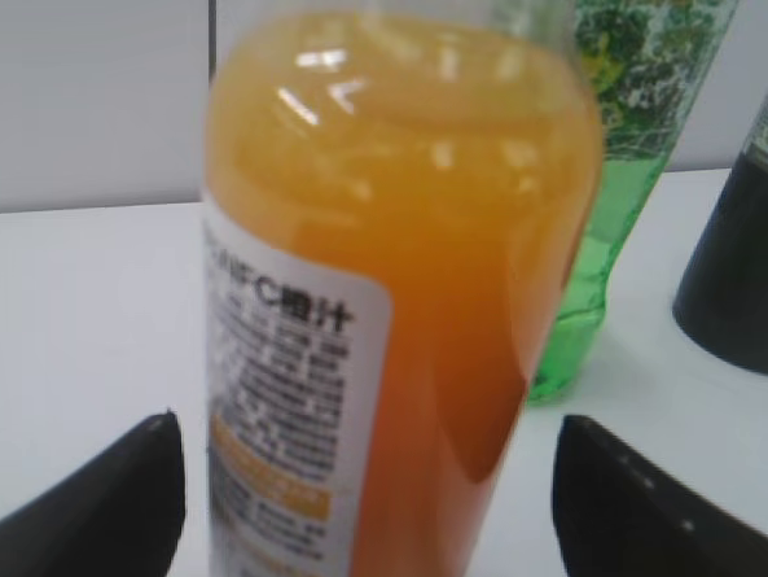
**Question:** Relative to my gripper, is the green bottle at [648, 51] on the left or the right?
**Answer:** right

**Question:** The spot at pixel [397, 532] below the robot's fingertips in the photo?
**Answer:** yes

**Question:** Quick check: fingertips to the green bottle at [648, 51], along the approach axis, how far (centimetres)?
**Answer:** 6.3

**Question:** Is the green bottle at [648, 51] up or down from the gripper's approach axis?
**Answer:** up

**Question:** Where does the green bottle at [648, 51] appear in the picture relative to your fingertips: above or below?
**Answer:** above

